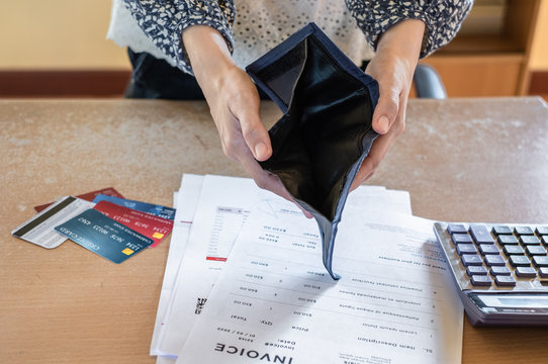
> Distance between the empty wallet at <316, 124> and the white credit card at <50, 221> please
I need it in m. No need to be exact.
approx 0.24 metres
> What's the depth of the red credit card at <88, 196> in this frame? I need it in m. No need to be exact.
Depth: 0.71 metres.
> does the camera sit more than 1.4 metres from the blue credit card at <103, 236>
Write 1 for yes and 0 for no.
0
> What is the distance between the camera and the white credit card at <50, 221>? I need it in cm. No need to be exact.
Maybe 68 centimetres.
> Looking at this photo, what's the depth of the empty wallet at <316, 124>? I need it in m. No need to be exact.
It's about 0.65 metres away.
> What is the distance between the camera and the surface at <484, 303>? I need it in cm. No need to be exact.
I'd estimate 59 centimetres.
